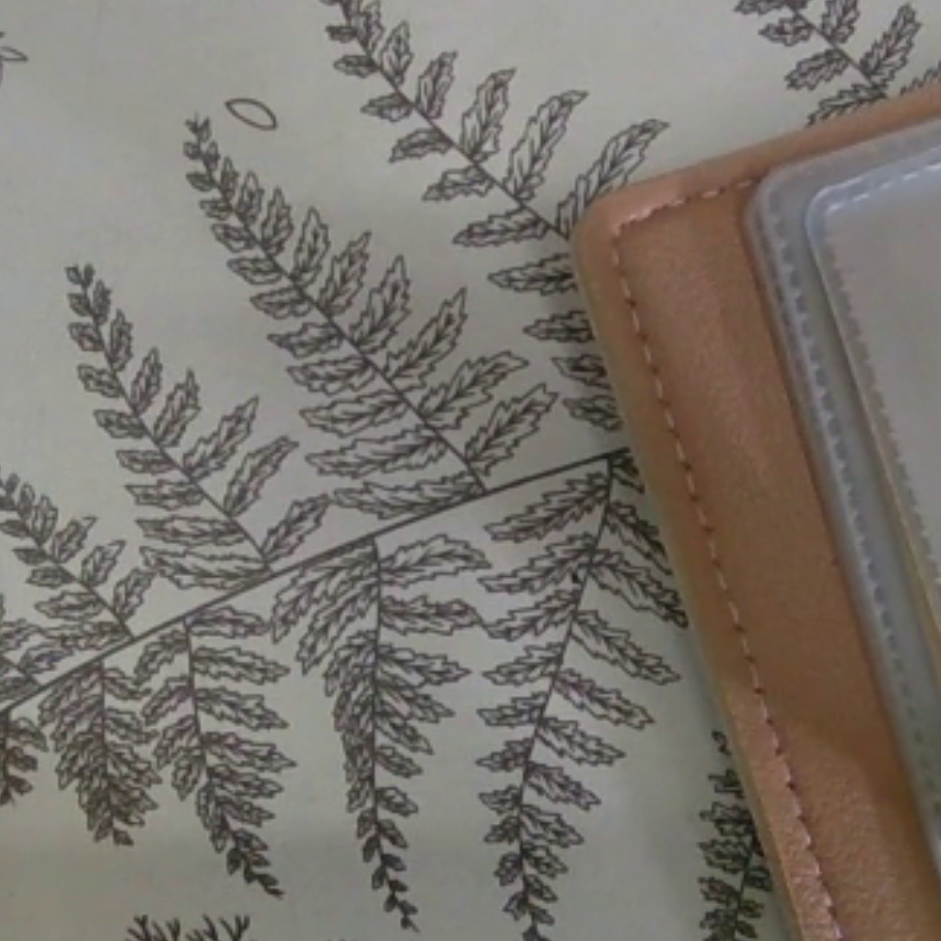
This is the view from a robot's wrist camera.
Operator: Shift needed to aim at the card holder at pixel 832,593, excluding any forward motion? Measure in meters.
Robot: 0.036 meters right and 0.014 meters up, roughly.
Operator: To aim at the floral table cover at pixel 30,146, where should the TCP go, across and up or down? Measure in meters.
Robot: Needs 0.037 meters left and 0.047 meters up to point at the floral table cover at pixel 30,146.
Operator: how far is the floral table cover at pixel 30,146 in front of gripper along the direction its pointing
Measure in meters.
Robot: 0.041 meters forward.
Operator: how much further does the gripper need to advance to be level with the card holder at pixel 832,593
Measure in meters.
Robot: I'd say 0.012 meters.
